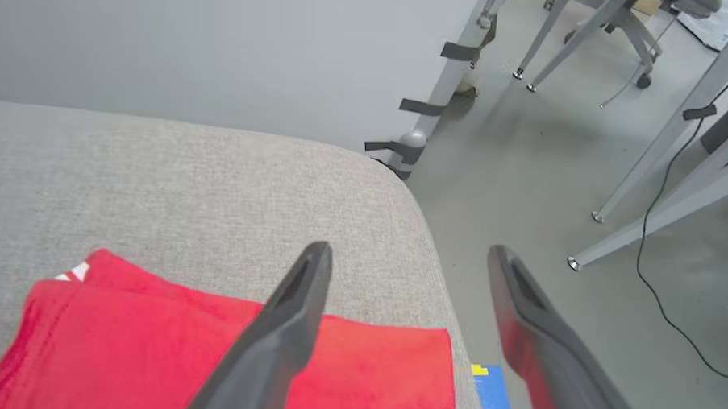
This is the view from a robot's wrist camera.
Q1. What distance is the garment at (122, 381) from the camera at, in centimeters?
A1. I'd say 17.1 centimeters.

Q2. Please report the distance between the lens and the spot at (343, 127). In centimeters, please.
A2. Close to 60.5 centimeters.

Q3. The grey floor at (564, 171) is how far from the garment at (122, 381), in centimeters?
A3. Just about 133.1 centimeters.

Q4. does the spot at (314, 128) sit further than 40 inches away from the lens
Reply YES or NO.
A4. NO.

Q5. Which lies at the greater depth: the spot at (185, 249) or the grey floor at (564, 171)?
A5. The grey floor at (564, 171) is the farther one.

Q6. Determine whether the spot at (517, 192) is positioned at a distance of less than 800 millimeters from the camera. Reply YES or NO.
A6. NO.

